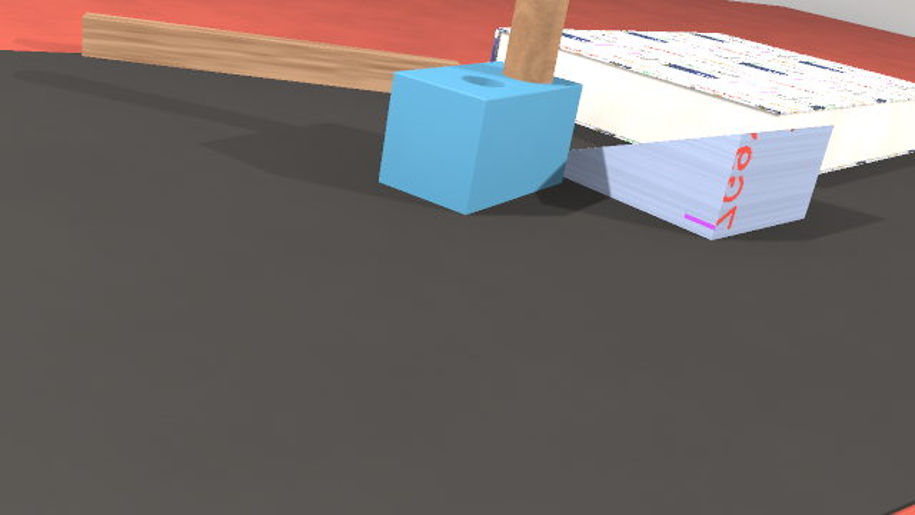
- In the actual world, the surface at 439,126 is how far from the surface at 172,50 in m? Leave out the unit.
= 0.188
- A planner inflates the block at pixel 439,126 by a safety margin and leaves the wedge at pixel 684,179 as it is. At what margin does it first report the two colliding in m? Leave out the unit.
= 0.007
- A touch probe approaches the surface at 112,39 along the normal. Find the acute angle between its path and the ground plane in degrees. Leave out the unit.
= 0
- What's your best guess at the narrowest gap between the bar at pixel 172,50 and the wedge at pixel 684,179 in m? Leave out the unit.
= 0.082
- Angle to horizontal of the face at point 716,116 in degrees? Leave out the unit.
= 90
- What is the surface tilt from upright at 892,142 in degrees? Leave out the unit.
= 0
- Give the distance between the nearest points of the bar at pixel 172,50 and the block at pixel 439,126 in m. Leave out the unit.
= 0.098
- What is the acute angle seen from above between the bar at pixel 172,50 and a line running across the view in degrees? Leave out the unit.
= 12
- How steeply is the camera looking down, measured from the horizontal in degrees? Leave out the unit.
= 21
